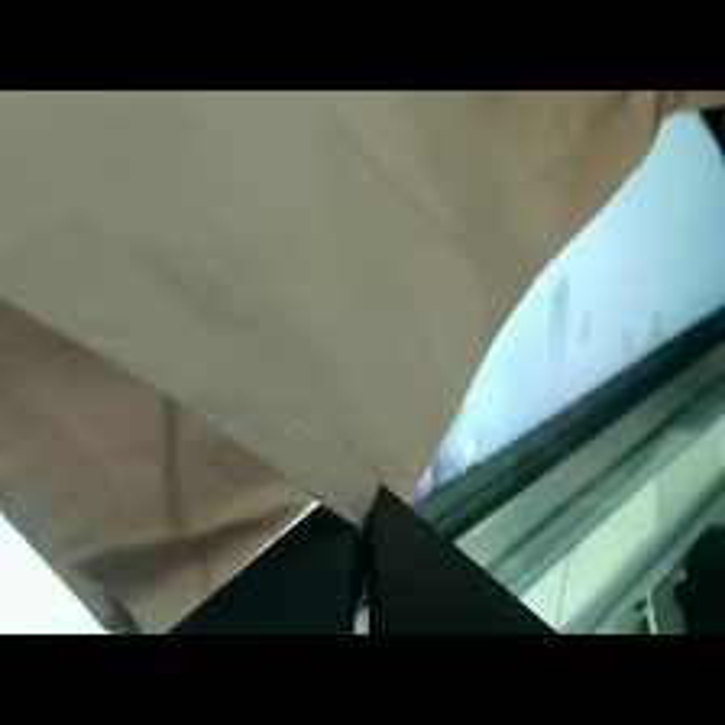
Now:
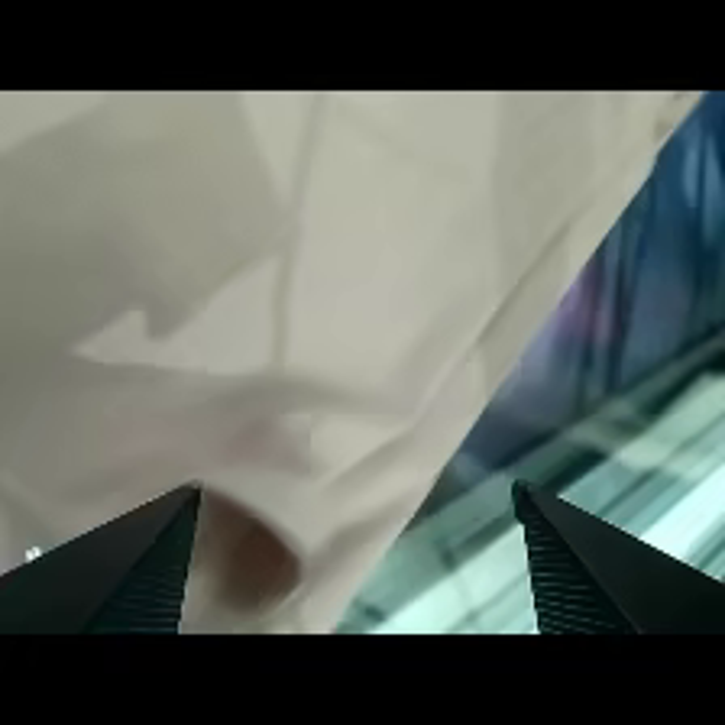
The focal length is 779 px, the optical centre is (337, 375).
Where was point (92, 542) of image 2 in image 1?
on the gripper
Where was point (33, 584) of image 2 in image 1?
on the gripper
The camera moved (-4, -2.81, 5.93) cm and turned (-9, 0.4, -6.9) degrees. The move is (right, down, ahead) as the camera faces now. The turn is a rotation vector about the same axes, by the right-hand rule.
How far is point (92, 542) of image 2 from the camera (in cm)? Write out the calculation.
In image 1: it moves with the camera, so can't triangulate
Estimated depth ≈ 9.4 cm
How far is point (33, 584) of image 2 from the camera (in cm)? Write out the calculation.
In image 1: it moves with the camera, so can't triangulate
Estimated depth ≈ 8.3 cm
